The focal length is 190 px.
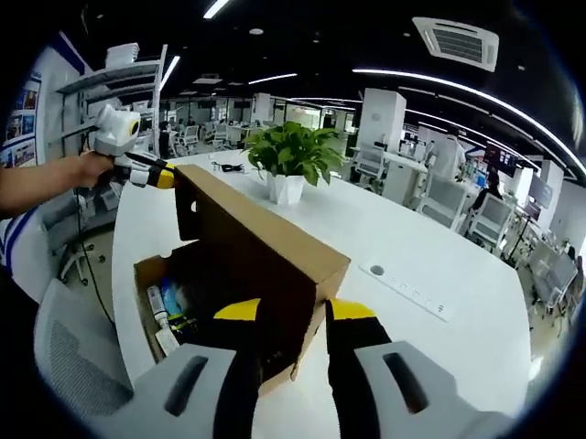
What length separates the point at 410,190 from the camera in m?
2.850

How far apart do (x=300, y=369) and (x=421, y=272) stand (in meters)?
0.440

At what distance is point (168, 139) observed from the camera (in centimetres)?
220.9

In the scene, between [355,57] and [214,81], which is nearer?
[355,57]

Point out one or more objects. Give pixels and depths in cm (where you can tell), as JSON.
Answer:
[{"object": "potted green plant", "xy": [293, 151], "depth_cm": 64.6}, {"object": "white table", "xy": [430, 238], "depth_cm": 64.1}, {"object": "brown cardboard shoe box", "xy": [151, 274], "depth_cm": 29.7}, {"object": "cable port", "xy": [375, 271]}, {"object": "grey chair", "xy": [73, 366]}]

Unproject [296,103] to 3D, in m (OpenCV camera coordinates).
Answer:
(0.072, -3.976, 5.940)

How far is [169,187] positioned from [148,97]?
5140 millimetres

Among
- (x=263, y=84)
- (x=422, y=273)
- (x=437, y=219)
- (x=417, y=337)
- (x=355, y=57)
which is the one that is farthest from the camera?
(x=263, y=84)

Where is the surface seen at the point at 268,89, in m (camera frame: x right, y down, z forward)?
(-0.924, -4.672, 5.887)

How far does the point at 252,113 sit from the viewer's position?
6.014 m

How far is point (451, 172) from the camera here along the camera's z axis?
68.70 inches

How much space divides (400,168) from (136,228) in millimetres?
3194

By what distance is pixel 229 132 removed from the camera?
519.1 cm

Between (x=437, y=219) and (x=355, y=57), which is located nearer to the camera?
(x=437, y=219)

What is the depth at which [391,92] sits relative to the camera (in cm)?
402.1

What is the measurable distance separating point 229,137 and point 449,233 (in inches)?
228.93

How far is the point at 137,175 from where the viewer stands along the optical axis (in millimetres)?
218

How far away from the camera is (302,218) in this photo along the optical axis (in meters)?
0.686
